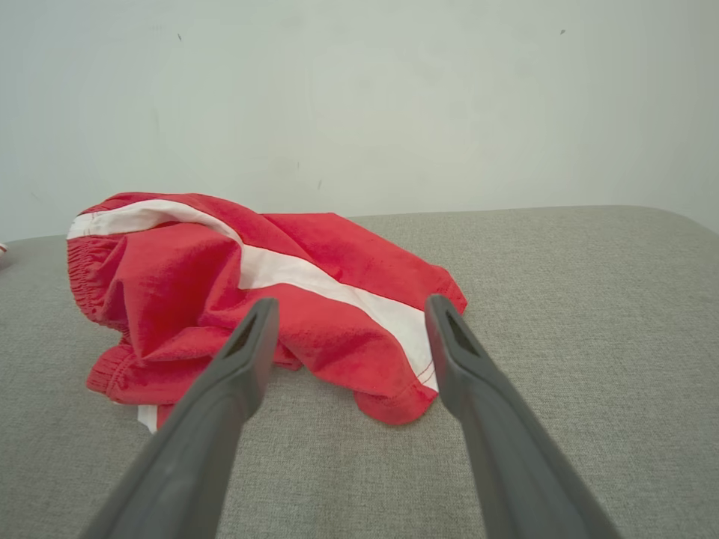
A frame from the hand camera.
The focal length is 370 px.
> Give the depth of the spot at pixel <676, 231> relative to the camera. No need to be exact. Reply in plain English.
Looking through the camera, the spot at pixel <676, 231> is about 39 centimetres away.
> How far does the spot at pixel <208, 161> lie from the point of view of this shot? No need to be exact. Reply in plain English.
The picture puts the spot at pixel <208, 161> at a depth of 66 centimetres.
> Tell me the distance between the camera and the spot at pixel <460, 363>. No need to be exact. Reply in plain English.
As far as I can tell, the spot at pixel <460, 363> is 8 centimetres from the camera.
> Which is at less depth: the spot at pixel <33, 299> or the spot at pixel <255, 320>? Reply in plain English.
Between the spot at pixel <33, 299> and the spot at pixel <255, 320>, the one that comes first in depth is the spot at pixel <255, 320>.
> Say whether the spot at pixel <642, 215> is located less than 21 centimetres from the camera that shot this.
no
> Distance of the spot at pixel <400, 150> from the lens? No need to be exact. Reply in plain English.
Looking through the camera, the spot at pixel <400, 150> is about 62 centimetres away.
